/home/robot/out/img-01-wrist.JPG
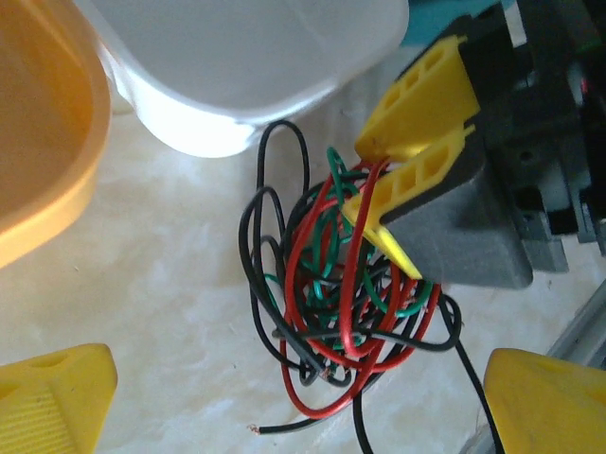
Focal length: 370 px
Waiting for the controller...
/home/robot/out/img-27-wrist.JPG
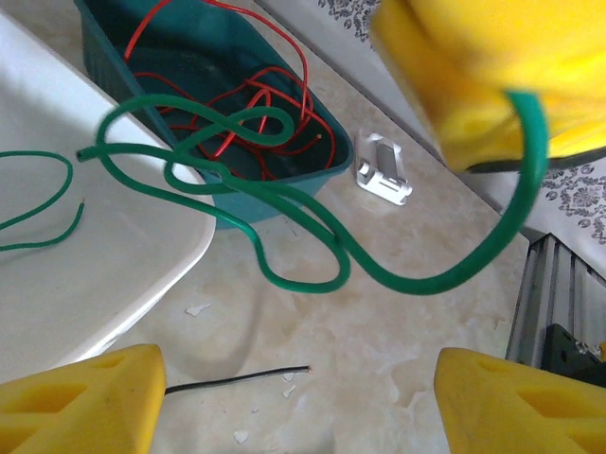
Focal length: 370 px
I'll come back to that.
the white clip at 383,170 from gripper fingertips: 34 cm
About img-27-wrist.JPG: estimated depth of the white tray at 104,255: 22 cm
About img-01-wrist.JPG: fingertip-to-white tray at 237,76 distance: 19 cm
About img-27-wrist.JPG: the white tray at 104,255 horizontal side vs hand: left
